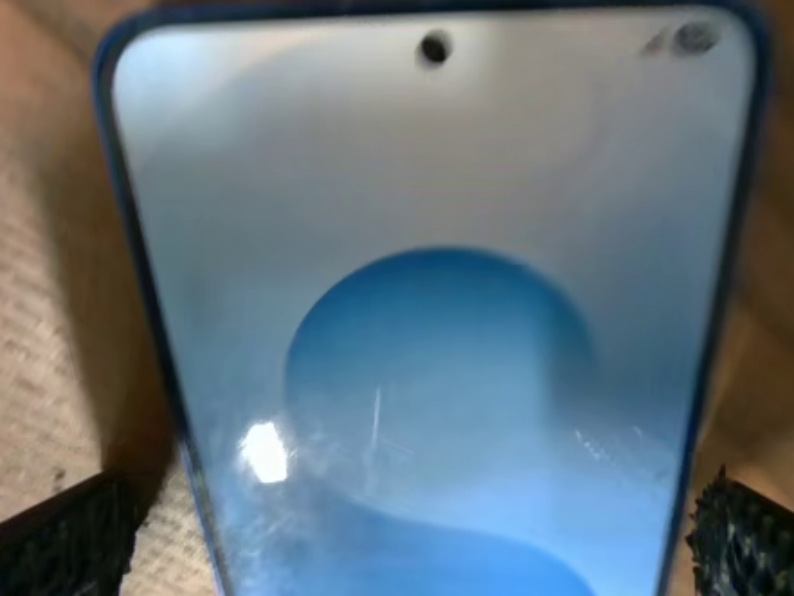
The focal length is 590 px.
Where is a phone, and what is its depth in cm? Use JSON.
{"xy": [433, 175], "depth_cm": 7.4}
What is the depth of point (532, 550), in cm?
10.1
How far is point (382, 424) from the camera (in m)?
0.09
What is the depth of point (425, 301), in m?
0.08
